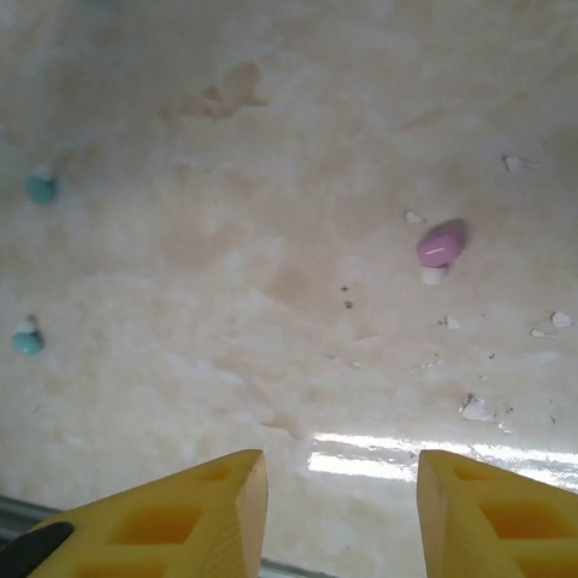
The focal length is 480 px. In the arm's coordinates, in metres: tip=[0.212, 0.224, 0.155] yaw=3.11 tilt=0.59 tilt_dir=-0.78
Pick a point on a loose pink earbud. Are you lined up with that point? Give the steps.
Loose pink earbud: at (440, 243)
Going straight down, the gripper lands at: (475, 350)
Error right in the picture ≈ -0.014 m
Error up in the picture ≈ 0.050 m
Picture right, in the arm's axes = (cos(yaw), sin(yaw)) = (cos(3.11), sin(3.11)) = (-1.000, 0.032)
Picture up, in the arm's axes = (-sin(yaw), cos(yaw)) = (-0.032, -1.000)
Move = error right * picture right + error up * picture up = -0.014 * (-1.000, 0.032) + 0.050 * (-0.032, -1.000) = (0.012, -0.050) m
Goal = tip + move = (0.212, 0.224) + (0.012, -0.050) = (0.224, 0.174) m
Length of the move = sqrt(0.012^2 + (-0.050)^2) = 0.051 m
Lined up (within 0.02 m)? 0.051 >= 0.02, so no
